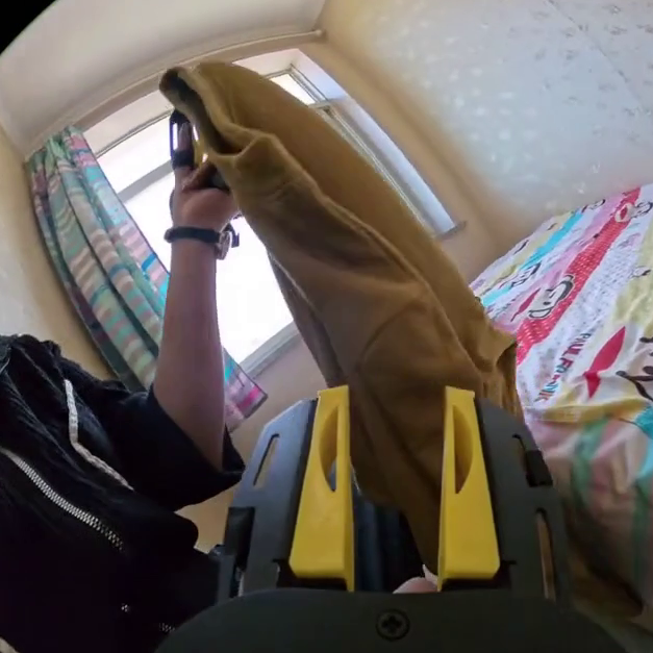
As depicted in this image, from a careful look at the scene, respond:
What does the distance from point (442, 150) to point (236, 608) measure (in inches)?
91.16

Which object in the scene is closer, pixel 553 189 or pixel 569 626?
pixel 569 626

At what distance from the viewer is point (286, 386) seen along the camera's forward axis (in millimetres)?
1392

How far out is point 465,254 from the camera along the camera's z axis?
1.720 meters

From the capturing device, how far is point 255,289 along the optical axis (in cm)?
163.7

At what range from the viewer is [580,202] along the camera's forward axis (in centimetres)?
118.0

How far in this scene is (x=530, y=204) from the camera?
1.472m

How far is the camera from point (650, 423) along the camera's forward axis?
139 mm

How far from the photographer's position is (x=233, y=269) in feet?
5.348

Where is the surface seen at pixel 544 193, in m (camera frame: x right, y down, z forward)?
(1.194, -0.873, 1.352)

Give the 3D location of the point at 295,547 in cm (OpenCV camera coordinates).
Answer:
(-1.0, 5.0, 5.6)

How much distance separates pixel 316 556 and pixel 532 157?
1989mm

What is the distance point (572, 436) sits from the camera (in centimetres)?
20.9

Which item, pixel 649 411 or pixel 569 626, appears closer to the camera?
pixel 569 626

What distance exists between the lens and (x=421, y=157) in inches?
70.67

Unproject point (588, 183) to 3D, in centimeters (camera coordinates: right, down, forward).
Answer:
(130.1, -88.0, 108.3)

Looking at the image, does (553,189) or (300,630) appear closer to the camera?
(300,630)

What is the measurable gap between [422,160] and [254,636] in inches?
87.05

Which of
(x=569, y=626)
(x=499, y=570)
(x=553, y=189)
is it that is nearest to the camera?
(x=569, y=626)

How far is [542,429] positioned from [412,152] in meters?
2.038

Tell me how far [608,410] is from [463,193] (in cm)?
200.7

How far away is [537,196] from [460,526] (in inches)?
78.39

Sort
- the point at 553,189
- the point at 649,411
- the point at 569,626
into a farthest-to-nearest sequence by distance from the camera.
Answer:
the point at 553,189 > the point at 649,411 > the point at 569,626
